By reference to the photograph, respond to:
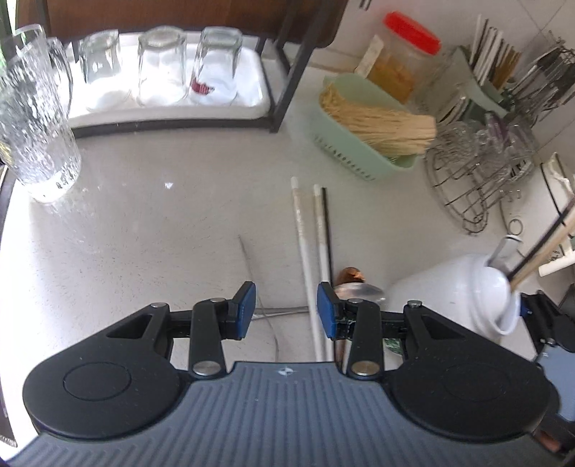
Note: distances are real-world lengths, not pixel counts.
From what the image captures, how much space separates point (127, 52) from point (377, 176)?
366 mm

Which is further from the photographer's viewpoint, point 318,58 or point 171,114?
point 318,58

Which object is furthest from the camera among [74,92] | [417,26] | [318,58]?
[318,58]

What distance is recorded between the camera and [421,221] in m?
0.32

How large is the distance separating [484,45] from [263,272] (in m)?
0.47

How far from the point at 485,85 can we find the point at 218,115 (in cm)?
46.6

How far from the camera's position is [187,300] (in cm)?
19.8

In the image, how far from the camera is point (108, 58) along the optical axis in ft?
0.66

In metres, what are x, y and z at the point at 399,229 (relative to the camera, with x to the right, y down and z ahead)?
(0.135, 0.004, 0.305)

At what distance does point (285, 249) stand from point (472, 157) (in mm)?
306

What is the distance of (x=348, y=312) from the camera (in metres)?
0.10

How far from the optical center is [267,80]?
12.64 inches

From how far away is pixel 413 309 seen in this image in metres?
0.09

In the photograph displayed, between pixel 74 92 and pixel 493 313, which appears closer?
pixel 493 313

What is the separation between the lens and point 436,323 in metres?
0.08

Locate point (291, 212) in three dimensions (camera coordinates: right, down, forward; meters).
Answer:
(0.005, -0.013, 0.265)

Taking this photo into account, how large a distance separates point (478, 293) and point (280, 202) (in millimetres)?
196

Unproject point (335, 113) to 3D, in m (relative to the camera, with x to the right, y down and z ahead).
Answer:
(0.054, -0.125, 0.278)

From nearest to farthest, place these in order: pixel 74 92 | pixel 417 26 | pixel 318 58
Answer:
pixel 74 92, pixel 417 26, pixel 318 58

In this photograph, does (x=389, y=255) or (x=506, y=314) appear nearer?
(x=506, y=314)

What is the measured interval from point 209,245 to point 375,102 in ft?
0.92

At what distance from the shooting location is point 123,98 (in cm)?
24.9

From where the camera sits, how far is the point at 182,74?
0.25 metres
